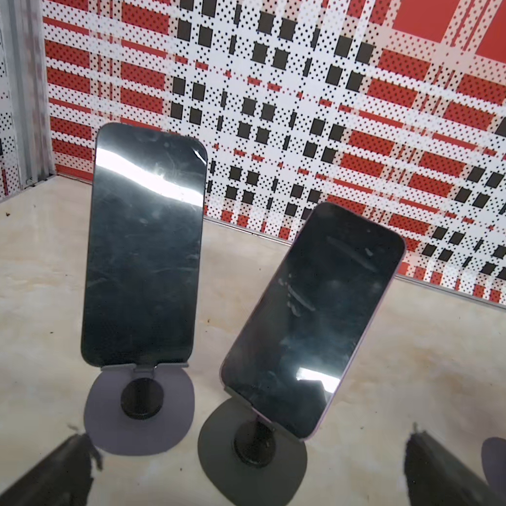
In this photo, would you say the smaller phone at (288,357) is down or up from the grey stand at (253,461)?
Answer:
up
State whether the grey stand at (253,461) lies to the right or left of the larger phone at (149,182) as seen in the image.
Answer:
right
is the smaller phone at (288,357) left or right of the larger phone at (149,182) in this picture?
Answer:
right
